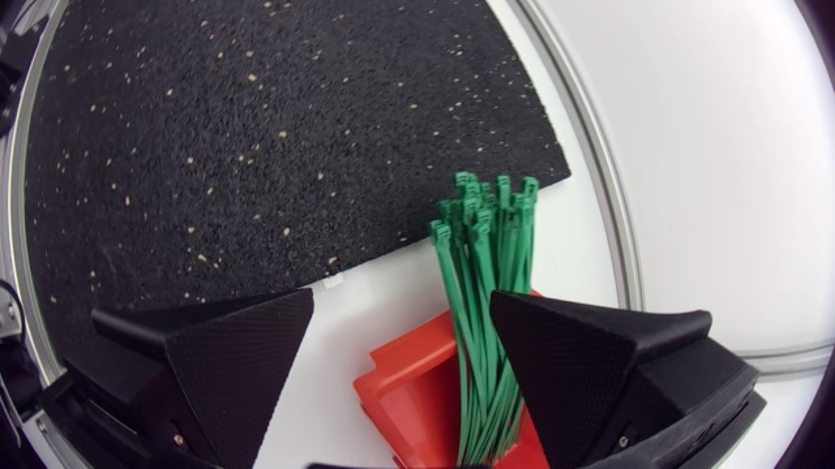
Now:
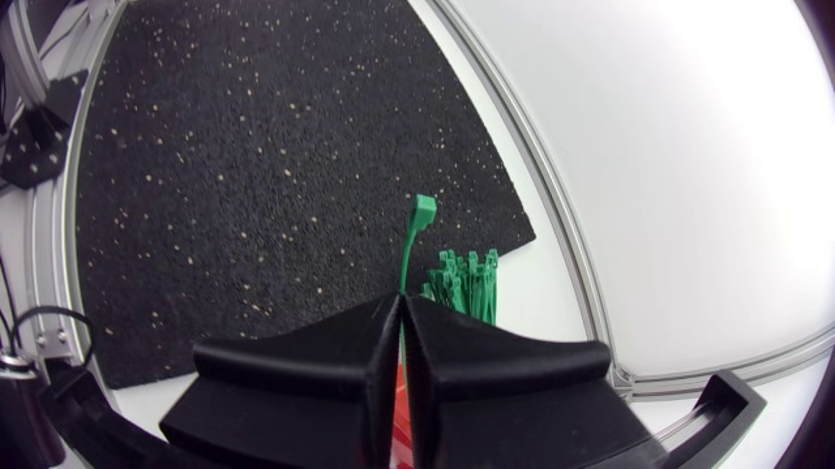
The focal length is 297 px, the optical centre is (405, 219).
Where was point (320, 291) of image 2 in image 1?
[287, 232]
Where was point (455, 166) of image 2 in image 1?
[476, 77]
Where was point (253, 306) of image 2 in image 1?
[199, 256]
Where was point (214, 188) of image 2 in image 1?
[160, 106]
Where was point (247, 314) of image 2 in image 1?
[191, 267]
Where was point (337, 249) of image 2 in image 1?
[312, 173]
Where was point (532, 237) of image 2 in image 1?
[567, 174]
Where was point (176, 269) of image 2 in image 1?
[113, 213]
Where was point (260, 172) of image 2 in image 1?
[217, 80]
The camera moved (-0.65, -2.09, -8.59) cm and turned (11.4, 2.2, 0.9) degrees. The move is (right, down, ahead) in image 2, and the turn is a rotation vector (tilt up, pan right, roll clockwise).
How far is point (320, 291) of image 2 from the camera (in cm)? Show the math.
Match in image 1: (287, 232)
Lens distortion: small
Corrected for the turn = (287, 232) rotated by (-11.4, -2.2, -0.9) degrees = (270, 295)
Shift in x = 270 - 320 = -50 px
Pixels from centre = 270 - 405 = -135 px
Depth = (focal length * move right - pixels from centre * move ahead) / shift = (297 * (-0.65) - (-135) * (-8.59)) / (-50) = (-193.05 - 1159.65) / (-50) = -1352.7 / (-50) = 27.1 cm
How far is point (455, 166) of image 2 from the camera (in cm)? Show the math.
Match in image 1: (476, 77)
Lens distortion: too large to triangulate
Depth by eye ≈ 40.5 cm
